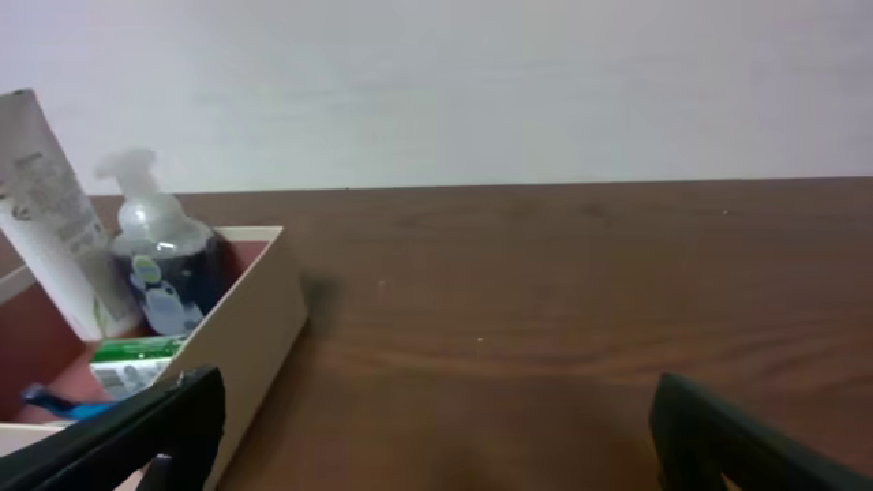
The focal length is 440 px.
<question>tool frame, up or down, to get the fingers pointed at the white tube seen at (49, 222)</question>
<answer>down</answer>
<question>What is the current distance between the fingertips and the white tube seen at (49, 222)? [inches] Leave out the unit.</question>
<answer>13.5</answer>
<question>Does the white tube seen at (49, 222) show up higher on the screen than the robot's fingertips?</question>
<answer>yes</answer>
